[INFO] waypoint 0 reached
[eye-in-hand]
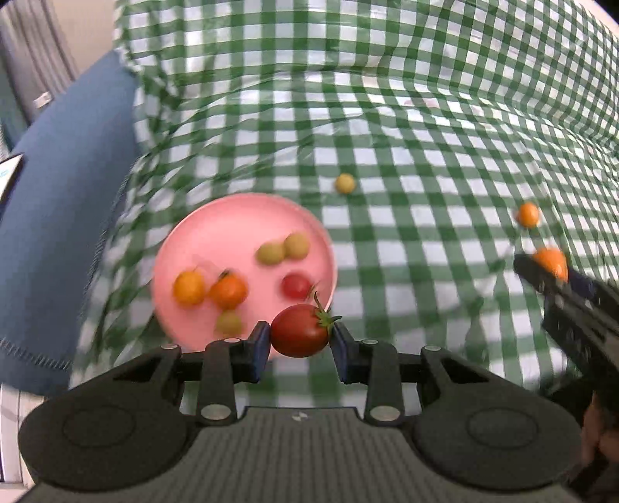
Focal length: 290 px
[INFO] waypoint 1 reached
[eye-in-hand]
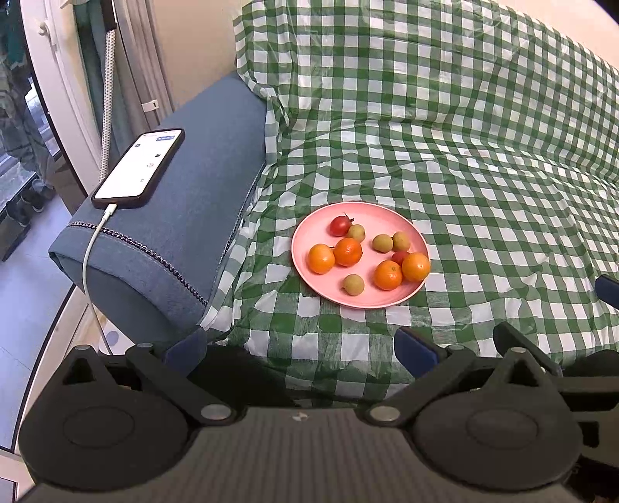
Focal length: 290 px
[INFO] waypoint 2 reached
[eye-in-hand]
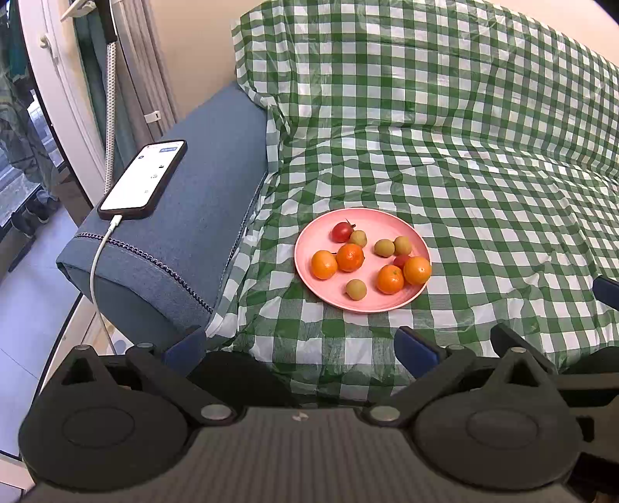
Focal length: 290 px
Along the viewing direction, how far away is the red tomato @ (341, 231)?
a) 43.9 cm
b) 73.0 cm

a

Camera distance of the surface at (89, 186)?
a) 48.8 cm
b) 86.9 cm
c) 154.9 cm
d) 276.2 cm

b

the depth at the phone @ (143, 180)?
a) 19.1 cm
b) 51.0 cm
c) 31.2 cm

c

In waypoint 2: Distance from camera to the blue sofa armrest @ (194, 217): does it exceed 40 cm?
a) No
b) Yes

a

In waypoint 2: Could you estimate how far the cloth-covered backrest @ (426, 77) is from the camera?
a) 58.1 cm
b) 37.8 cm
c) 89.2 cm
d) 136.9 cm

a

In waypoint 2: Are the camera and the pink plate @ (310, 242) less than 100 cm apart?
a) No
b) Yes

b

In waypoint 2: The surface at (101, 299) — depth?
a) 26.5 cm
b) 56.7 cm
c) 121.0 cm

a

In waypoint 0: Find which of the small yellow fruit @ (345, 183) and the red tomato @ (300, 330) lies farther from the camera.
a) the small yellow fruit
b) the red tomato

a

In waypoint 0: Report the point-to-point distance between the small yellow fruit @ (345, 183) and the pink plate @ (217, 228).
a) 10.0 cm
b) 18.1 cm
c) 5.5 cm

b

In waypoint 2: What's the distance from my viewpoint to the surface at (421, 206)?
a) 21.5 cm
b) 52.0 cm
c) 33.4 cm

b

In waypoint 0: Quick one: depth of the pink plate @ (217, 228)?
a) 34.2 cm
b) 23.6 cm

a

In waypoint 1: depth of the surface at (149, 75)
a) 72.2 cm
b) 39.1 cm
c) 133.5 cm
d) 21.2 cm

a

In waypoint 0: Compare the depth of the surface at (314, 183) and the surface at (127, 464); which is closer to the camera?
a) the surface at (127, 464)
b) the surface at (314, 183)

a

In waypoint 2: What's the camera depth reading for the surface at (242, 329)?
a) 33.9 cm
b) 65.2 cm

a

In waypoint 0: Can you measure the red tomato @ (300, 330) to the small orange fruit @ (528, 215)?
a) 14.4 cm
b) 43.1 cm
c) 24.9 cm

b

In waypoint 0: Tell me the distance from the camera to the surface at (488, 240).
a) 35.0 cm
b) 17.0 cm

a

